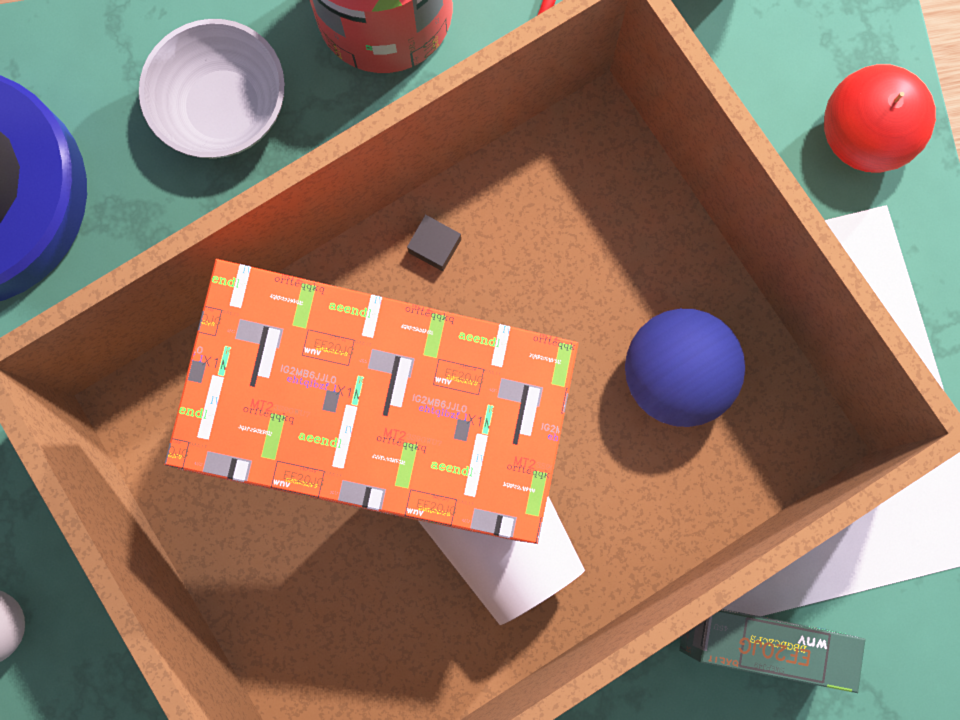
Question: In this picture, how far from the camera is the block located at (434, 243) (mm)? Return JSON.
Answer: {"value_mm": 693}

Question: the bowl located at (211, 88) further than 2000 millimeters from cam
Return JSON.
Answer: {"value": false}

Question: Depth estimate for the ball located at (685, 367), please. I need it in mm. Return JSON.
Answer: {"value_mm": 629}

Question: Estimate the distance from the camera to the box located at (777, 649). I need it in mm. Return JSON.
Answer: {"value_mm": 605}

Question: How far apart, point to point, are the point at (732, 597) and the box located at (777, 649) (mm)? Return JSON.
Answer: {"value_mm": 67}

